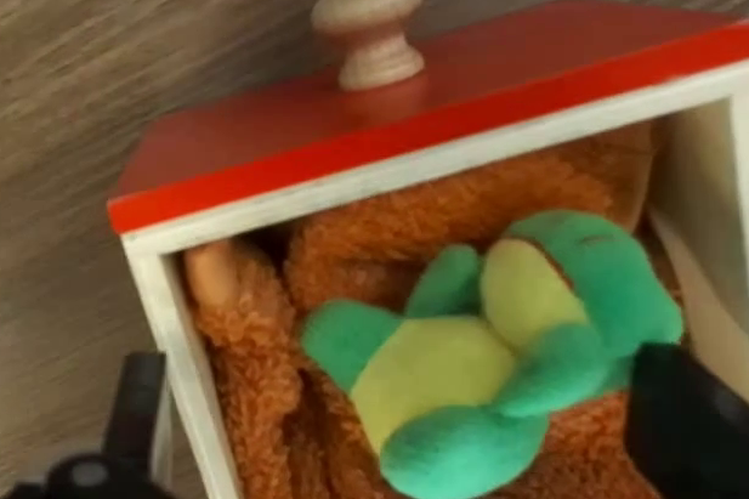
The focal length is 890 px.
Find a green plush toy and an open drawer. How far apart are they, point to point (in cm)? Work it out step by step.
Green plush toy: pixel (448, 374), depth ≈ 15.8 cm
Open drawer: pixel (436, 148), depth ≈ 14.9 cm
Difference across the image ≈ 3.9 cm
Depth difference = 15.8 - 14.9 = 0.9 cm
Total distance = √(difference across the image² + depth difference²) = √(3.9² + 0.9²) = 4.0 cm
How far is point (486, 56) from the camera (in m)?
0.184
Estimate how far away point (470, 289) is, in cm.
16.9
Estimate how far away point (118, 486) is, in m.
0.114
